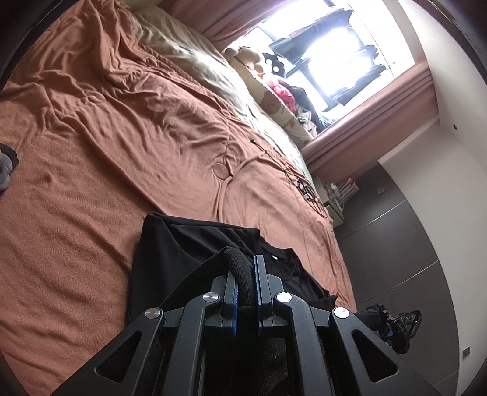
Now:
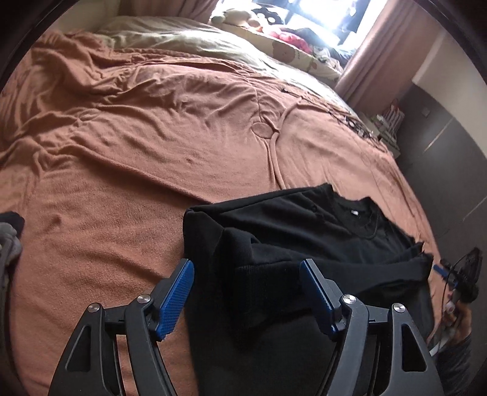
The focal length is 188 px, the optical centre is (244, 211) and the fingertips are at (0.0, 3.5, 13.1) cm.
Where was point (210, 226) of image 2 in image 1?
[163, 229]
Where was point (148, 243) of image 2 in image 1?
[114, 227]
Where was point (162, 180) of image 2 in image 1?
[136, 184]
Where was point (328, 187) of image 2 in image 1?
[256, 231]
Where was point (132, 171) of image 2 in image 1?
[116, 166]
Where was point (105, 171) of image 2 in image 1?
[96, 157]
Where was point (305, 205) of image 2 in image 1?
[233, 239]
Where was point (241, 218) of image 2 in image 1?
[183, 232]
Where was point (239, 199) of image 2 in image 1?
[186, 219]
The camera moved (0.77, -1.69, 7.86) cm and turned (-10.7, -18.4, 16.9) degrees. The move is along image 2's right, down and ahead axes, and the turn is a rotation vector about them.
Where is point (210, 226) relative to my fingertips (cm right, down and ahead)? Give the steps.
Match in image 1: (163, 229)
Lens distortion: too large to triangulate
Estimated depth ~ 17.5 cm
Right of the camera = (x - centre x) * depth / focal length = (210 - 244) * 17.5 / 188 = -3.2 cm
Down from the camera = (y - centre y) * depth / focal length = (226 - 211) * 17.5 / 188 = 1.4 cm
Offset = (right, down, depth) - fingertips = (-3.2, 1.4, 17.5) - (0.0, 3.5, 13.1) = (-3.2, -2.1, 4.4) cm
Between the fingers? no
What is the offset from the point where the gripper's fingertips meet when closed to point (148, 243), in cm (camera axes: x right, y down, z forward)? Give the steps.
Match in image 1: (114, 227)
Lens distortion: too large to triangulate
Estimated depth ~ 17.6 cm
Right of the camera ~ -10.1 cm
Down from the camera ~ 3.3 cm
Offset = (right, down, depth) - fingertips = (-10.1, 3.3, 17.6) - (0.0, 3.5, 13.1) = (-10.1, -0.2, 4.5) cm
Between the fingers? no
